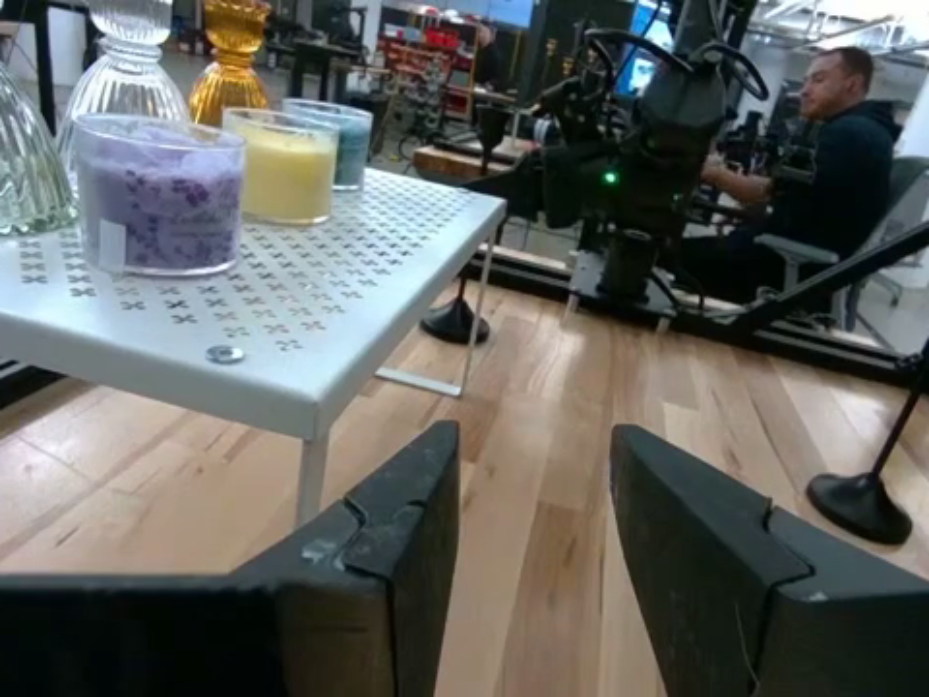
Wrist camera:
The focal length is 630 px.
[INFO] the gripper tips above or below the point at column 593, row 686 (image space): above
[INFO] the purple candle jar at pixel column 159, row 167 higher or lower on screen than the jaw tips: higher
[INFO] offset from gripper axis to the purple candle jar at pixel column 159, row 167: 119 millimetres to the left, then 43 millimetres up
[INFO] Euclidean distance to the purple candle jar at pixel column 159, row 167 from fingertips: 172 millimetres
